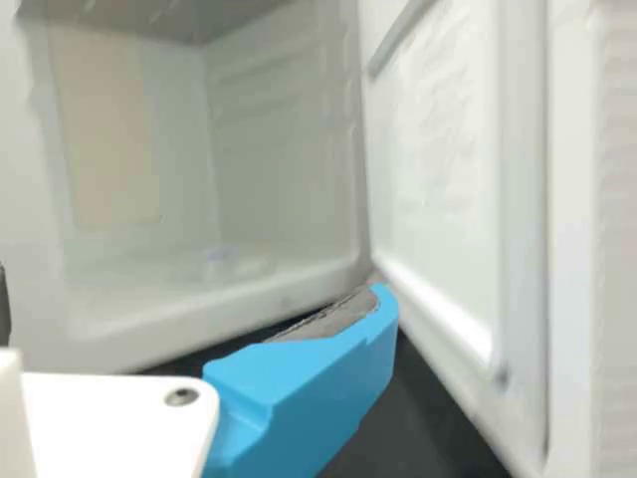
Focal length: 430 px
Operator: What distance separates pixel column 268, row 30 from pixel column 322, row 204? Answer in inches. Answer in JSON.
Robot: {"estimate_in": 8.2}
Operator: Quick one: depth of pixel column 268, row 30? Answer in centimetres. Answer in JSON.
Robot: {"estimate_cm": 49.5}
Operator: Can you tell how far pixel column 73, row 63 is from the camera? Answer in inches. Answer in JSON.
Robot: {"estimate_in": 19.0}
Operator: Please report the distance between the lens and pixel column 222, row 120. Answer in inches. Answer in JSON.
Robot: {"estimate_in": 23.3}
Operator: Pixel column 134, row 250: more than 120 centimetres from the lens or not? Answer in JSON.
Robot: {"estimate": false}
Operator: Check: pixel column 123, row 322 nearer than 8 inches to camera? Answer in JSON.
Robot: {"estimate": false}
